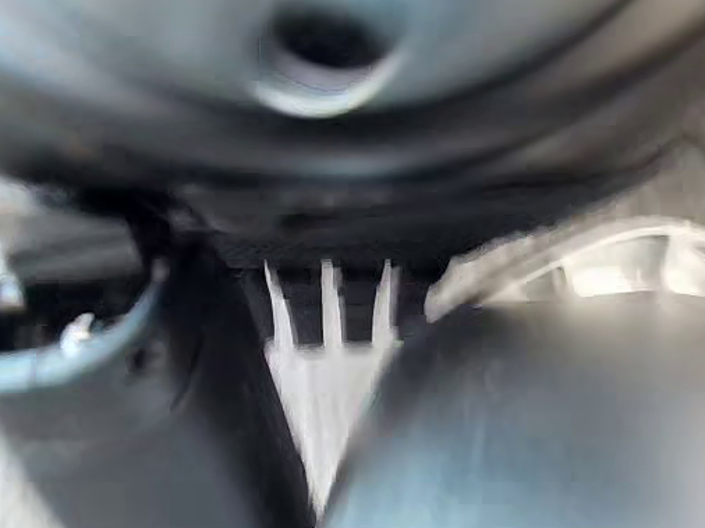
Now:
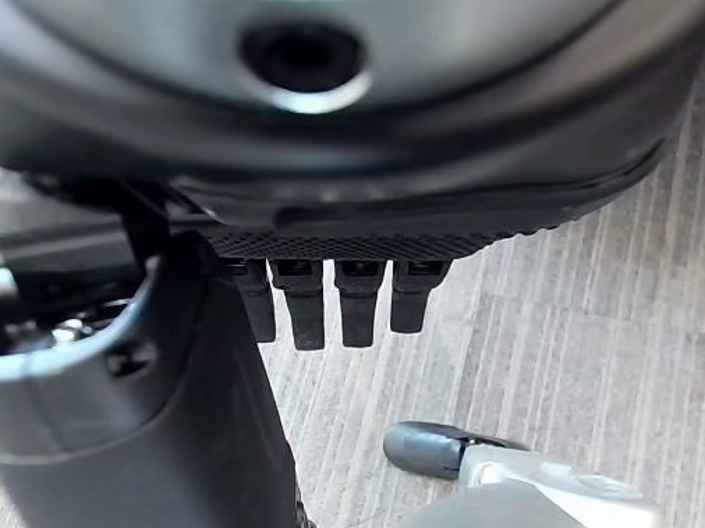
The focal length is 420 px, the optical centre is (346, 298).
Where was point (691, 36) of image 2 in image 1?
on the gripper
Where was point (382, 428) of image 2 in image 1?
hidden
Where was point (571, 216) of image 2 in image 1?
on the gripper
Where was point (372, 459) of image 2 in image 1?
hidden
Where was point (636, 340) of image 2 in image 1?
hidden
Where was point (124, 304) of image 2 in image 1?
moved
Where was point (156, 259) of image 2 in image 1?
on the gripper
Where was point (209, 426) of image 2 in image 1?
on the gripper
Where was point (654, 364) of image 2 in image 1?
hidden
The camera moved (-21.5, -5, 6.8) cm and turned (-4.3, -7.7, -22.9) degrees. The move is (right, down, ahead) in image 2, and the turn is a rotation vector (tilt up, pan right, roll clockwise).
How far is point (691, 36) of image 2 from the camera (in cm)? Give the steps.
Same point in image 1: it moves with the camera, so can't triangulate
Depth by eye ~ 4.7 cm
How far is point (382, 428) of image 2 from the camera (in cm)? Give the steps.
Same point in image 1: hidden, so can't triangulate
Depth by eye ~ 59.6 cm
